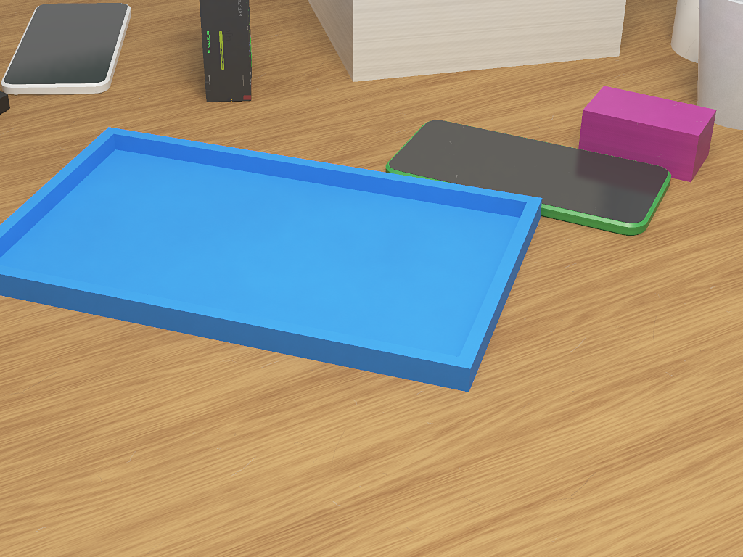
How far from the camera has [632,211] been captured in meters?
0.71

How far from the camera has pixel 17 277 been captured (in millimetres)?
638

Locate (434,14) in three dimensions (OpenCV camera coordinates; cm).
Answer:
(4.4, -18.2, 85.9)

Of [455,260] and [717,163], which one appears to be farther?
[717,163]

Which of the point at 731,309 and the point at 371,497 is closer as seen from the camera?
the point at 371,497

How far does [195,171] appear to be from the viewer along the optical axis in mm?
755

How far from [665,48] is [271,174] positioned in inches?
13.63

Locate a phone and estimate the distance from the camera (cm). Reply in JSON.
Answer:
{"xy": [538, 174], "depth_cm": 74.5}

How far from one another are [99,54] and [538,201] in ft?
1.18

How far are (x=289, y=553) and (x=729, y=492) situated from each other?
0.620ft

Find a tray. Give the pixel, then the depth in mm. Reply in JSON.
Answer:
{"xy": [273, 254], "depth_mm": 679}

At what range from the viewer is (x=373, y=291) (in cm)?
65.0

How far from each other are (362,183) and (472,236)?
8.0cm

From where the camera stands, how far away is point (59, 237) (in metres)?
0.69

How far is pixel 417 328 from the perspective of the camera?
0.62 meters

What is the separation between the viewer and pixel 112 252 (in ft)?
2.23

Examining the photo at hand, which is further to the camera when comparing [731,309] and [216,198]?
[216,198]

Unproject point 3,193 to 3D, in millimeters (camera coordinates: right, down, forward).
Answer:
(-218, -50, 737)

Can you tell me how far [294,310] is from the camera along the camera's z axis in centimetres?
63.5
